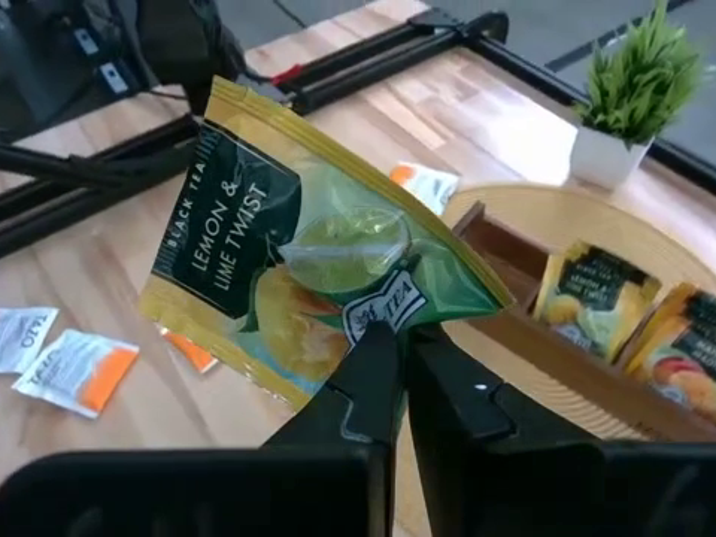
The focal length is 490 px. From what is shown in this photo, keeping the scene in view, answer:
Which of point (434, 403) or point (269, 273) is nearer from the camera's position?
point (434, 403)

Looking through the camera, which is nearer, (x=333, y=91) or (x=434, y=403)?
(x=434, y=403)

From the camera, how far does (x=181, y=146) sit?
555mm

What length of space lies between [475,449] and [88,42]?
7.470ft

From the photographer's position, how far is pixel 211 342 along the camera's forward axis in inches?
4.95

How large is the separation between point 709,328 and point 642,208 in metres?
0.20

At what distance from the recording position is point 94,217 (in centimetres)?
52.6

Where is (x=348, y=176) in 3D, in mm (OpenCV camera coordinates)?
(-2, -21, 109)

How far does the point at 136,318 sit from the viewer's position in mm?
446

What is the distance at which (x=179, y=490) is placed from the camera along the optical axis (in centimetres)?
3.6

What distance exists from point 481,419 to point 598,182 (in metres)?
0.52

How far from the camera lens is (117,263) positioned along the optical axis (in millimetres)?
487

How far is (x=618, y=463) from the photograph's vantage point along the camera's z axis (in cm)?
3.6

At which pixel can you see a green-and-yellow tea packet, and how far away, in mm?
[309, 260], 112 mm

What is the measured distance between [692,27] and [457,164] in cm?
247.1

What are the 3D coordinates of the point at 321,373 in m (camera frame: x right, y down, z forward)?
(-0.009, 0.025, 0.116)

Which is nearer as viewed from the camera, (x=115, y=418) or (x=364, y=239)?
(x=364, y=239)

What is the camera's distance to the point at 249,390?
39.9 cm
